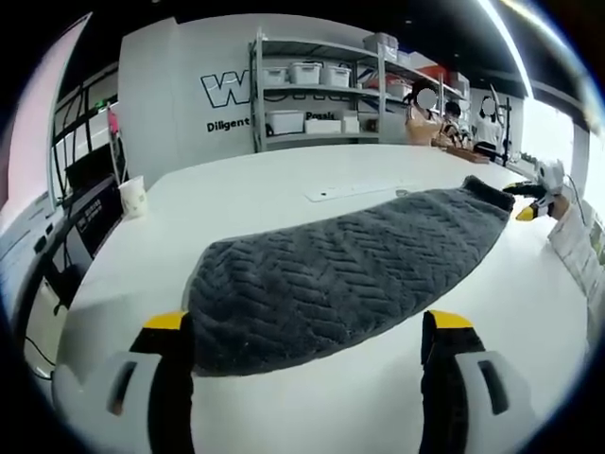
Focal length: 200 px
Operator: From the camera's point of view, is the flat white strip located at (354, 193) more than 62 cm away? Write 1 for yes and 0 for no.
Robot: 0
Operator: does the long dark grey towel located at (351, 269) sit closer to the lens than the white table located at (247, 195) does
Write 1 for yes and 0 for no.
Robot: 1
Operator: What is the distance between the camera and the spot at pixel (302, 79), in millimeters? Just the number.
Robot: 1620
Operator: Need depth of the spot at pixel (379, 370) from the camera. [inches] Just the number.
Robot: 4.4
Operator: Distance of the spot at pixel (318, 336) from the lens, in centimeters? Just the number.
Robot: 13.2
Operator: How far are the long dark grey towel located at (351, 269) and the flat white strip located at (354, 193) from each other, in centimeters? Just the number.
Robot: 23.6
